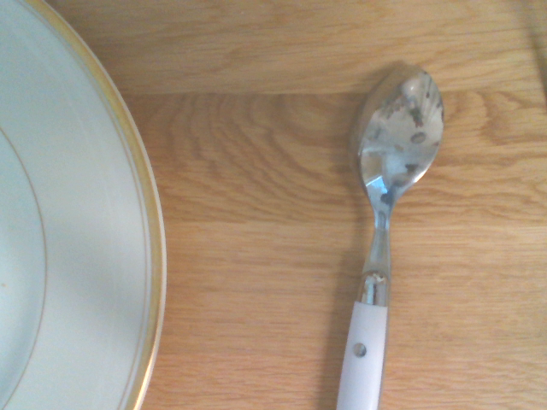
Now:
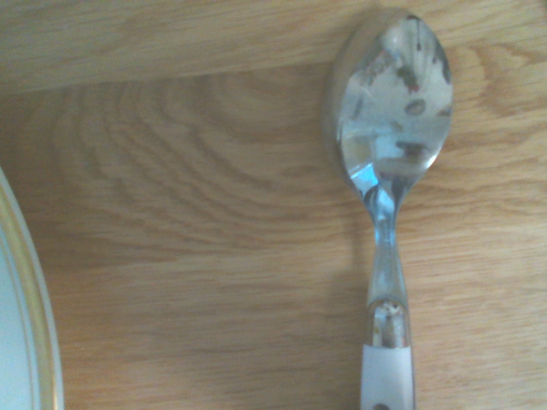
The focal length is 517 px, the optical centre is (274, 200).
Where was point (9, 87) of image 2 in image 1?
[145, 89]
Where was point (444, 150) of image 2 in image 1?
[450, 165]
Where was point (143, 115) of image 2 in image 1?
[235, 118]
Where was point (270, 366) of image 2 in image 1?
[305, 308]
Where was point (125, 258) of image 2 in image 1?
[210, 217]
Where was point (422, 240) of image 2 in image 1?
[427, 229]
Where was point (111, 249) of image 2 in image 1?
[201, 210]
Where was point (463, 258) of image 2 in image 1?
[457, 246]
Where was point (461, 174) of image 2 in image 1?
[461, 184]
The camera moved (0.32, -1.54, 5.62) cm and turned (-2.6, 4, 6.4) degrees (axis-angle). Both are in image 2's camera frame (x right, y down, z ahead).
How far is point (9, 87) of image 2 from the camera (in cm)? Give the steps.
Same point in image 1: (145, 89)
Lens distortion: small
Without the rotation = (145, 89) rotated by (2.6, -4, -6.4) degrees = (91, 79)
Shift in x = 91 - 9 = 82 px
Pixels from centre = 91 - 274 = -183 px
Depth = (focal length * move right - pixels from centre * move ahead) / shift = (517 * 0.32 - (-183) * 5.62) / 82 = (165.44 - (-1028.46)) / 82 = 1193.9 / 82 = 14.6 cm
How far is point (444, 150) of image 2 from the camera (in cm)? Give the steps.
Same point in image 1: (450, 165)
Lens distortion: small
Without the rotation = (450, 165) rotated by (2.6, -4, -6.4) degrees = (405, 125)
Shift in x = 405 - 444 = -39 px
Pixels from centre = 405 - 274 = 131 px
Depth = (focal length * move right - pixels from centre * move ahead) / shift = (517 * 0.32 - 131 * 5.62) / (-39) = (165.44 - 736.22) / (-39) = -570.78 / (-39) = 14.6 cm
